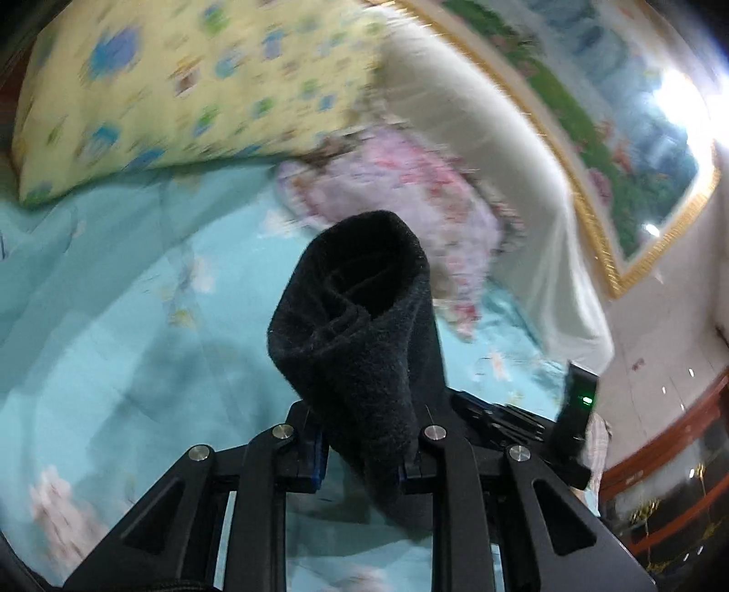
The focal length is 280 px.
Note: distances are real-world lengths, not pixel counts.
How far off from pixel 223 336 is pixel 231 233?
10.7 centimetres

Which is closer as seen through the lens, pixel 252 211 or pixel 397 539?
pixel 397 539

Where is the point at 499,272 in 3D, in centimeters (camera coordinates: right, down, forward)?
(33.2, -7.9, 59.9)

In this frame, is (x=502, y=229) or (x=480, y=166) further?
(x=502, y=229)

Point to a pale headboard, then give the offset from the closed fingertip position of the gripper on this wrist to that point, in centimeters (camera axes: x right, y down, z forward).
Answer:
(479, 119), offset (22.7, -38.5, 27.4)

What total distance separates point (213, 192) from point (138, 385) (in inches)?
8.05

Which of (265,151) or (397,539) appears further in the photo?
(265,151)

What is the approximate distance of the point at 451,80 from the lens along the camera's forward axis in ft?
1.220

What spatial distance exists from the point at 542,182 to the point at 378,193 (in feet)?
1.237

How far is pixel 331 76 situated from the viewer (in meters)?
0.275

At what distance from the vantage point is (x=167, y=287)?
0.551 ft

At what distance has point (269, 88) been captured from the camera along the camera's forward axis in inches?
7.93

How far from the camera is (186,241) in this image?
0.197 meters

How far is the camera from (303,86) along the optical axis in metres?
0.244

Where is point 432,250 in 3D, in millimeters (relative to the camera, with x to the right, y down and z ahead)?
(120, -90, 434)

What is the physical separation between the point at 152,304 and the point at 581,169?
1.017 metres

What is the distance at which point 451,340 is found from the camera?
1.500 feet

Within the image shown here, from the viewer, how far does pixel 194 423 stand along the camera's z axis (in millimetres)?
140
